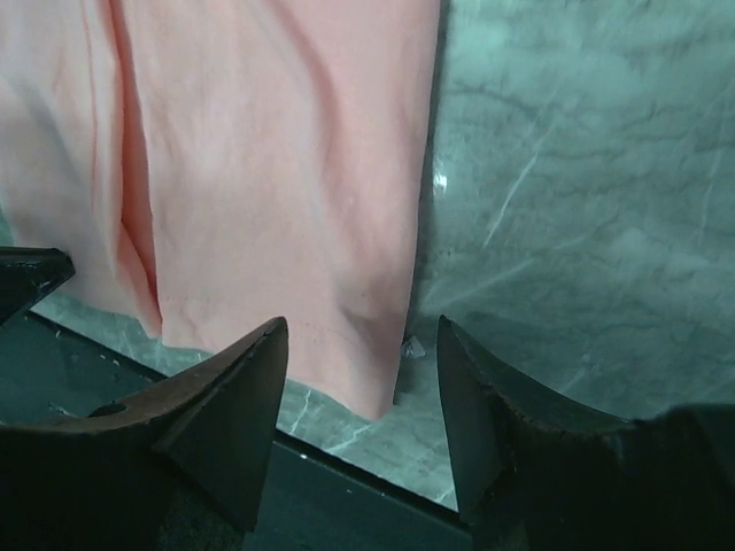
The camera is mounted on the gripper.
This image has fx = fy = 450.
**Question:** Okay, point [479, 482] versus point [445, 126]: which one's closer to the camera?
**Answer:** Point [479, 482]

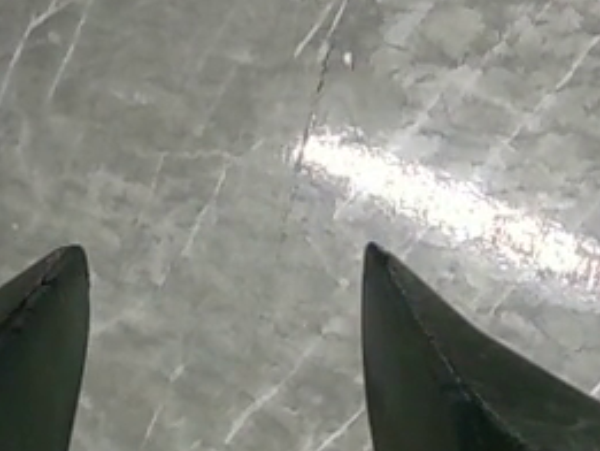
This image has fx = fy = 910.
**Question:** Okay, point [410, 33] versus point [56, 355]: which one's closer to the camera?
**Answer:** Point [56, 355]

